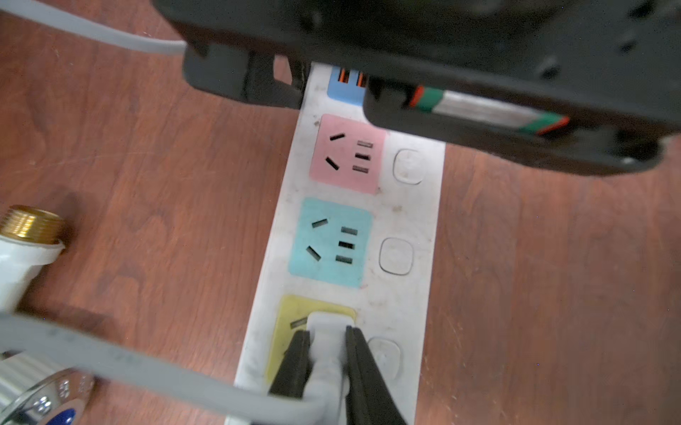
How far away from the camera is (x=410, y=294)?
0.344 feet

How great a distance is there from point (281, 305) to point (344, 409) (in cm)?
4.3

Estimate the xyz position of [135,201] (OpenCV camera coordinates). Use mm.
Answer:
(-113, -5, 136)

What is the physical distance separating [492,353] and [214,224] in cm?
17.2

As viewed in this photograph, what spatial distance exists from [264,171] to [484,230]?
139 mm

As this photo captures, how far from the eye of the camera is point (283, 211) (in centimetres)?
11.2

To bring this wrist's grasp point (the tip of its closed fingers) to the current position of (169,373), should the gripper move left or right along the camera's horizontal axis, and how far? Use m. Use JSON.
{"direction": "left", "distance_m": 0.032}

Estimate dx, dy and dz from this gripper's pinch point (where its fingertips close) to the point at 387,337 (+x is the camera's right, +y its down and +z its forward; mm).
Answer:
(22, -1, 6)

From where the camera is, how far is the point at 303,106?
0.121 meters

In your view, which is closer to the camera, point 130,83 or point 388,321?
point 388,321

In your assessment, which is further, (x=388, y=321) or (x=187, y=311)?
(x=187, y=311)

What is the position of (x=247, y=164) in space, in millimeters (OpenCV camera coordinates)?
(-52, -26, 144)

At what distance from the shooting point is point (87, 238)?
0.428ft

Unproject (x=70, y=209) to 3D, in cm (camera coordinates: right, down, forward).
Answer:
(-14.6, -0.1, 13.3)

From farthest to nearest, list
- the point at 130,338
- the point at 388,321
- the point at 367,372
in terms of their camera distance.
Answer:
the point at 130,338 → the point at 388,321 → the point at 367,372

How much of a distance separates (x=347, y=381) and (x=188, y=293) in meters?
0.098

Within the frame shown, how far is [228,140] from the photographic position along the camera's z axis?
0.146 meters

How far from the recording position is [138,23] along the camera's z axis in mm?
158

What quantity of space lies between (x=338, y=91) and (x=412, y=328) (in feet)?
0.361

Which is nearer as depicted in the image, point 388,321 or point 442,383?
point 388,321

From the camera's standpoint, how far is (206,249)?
0.134 metres

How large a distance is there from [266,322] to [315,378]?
38 mm

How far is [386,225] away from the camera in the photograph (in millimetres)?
111

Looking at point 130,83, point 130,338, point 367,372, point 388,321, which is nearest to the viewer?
point 367,372

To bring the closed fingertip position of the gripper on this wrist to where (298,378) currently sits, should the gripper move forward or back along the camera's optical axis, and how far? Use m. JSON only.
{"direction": "back", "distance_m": 0.026}

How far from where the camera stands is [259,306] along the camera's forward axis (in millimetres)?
103

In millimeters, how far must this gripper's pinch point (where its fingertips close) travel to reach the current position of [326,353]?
14
